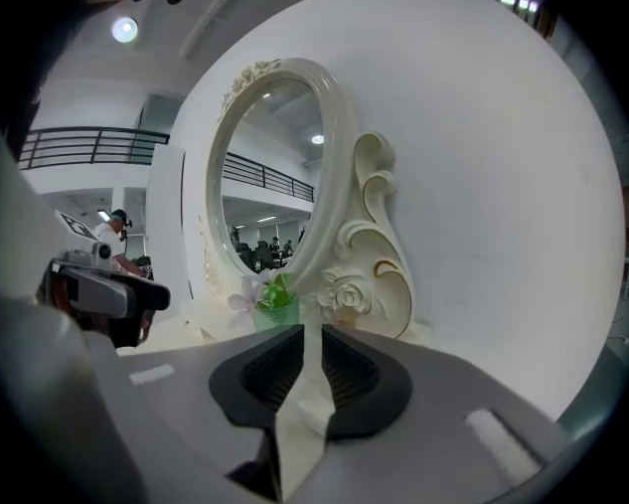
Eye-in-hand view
What's the camera depth reading for the surface at (414, 331)?
166 millimetres.
How far from the camera would you say the green vase at (275, 308) is?
195 millimetres.
I need to know if the surface at (274, 315) is closer than 88 millimetres to the camera. True or false?
False.
Which has more distance from the camera: the surface at (201, 306) or the surface at (190, 187)?
The surface at (190, 187).
The surface at (188, 331) is how far from the camera?
398 millimetres.
dist the surface at (187, 255) to the green vase at (275, 308)?
1078 millimetres.
How far back from the lens is the surface at (187, 255)?
870 millimetres.
